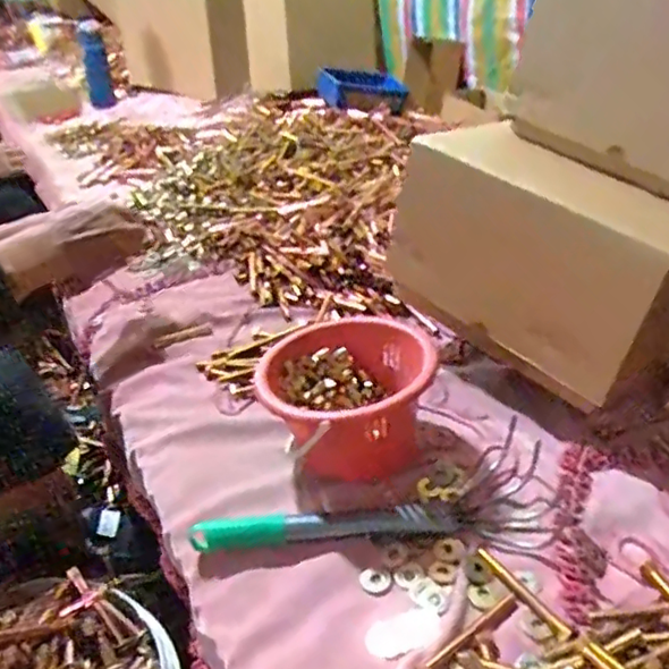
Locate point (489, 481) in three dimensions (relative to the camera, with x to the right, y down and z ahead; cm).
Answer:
(15.4, 14.6, 66.1)

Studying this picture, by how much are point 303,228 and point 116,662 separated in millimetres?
640

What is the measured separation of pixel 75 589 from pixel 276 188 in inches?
29.07

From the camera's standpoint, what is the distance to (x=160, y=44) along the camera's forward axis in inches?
98.06

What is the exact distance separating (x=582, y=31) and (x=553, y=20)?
33 mm

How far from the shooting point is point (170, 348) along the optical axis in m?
0.89

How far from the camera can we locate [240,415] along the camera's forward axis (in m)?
0.76

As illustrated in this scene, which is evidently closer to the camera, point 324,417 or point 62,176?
point 324,417

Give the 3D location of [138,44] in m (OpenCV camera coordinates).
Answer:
(-0.690, -1.022, 2.349)

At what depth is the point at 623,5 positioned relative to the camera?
0.71m

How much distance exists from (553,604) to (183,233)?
0.85 m

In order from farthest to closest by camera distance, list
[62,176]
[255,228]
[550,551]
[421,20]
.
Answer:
[421,20] → [62,176] → [255,228] → [550,551]

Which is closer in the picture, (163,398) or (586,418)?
(586,418)

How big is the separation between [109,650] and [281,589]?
0.20 meters

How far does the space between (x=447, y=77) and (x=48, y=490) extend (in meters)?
1.31

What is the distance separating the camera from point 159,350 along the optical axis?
88.8 centimetres

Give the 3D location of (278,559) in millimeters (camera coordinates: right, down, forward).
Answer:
(-51, 205, 608)

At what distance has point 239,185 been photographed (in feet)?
3.92

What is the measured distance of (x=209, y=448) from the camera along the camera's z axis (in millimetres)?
731

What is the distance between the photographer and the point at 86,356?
2.960ft

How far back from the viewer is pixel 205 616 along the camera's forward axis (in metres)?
0.58

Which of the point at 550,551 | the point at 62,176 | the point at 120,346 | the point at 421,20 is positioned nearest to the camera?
the point at 550,551
